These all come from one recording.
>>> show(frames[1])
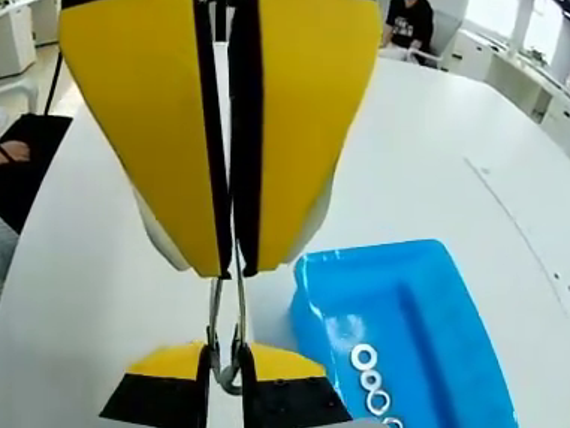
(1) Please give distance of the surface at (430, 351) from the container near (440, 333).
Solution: 0.016 m
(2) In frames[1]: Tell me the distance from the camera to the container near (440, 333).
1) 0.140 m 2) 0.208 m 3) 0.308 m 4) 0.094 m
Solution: 2
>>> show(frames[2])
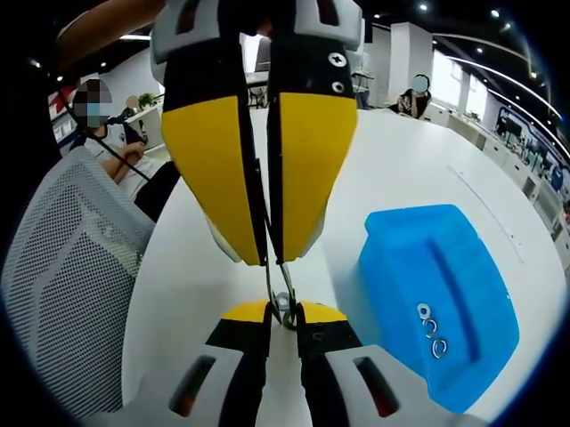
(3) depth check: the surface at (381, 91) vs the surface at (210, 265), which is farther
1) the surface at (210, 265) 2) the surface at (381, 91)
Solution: 2
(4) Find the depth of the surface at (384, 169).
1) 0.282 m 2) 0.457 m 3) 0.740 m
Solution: 1
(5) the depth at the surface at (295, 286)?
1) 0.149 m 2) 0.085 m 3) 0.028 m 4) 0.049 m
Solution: 1
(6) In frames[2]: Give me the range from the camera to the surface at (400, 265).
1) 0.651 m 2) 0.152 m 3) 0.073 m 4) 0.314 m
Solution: 2
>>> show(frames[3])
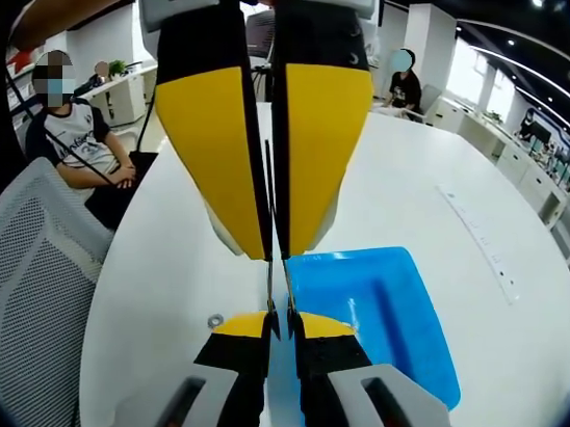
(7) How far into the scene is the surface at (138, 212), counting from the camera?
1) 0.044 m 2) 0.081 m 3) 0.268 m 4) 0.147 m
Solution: 3
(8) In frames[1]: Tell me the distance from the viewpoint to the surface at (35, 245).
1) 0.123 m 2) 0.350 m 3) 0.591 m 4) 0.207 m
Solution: 4
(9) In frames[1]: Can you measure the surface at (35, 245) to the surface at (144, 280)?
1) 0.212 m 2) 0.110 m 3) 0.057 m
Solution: 2
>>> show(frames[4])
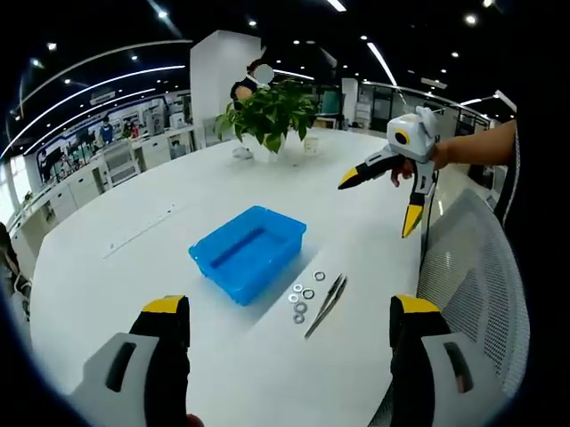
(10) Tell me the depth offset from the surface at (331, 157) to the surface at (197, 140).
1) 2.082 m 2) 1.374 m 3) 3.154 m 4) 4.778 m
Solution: 1
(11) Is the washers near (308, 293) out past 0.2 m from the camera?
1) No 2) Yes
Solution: 2
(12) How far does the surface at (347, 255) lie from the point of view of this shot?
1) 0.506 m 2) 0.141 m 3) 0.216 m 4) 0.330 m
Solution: 4
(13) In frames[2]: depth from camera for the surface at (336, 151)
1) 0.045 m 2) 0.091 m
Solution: 1
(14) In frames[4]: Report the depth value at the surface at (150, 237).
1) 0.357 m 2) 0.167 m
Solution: 1
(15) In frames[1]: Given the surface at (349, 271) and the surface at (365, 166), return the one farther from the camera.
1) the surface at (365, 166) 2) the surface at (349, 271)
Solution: 1
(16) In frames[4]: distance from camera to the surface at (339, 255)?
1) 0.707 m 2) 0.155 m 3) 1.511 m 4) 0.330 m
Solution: 4
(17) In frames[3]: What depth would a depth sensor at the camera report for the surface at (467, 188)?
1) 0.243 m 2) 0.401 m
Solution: 2
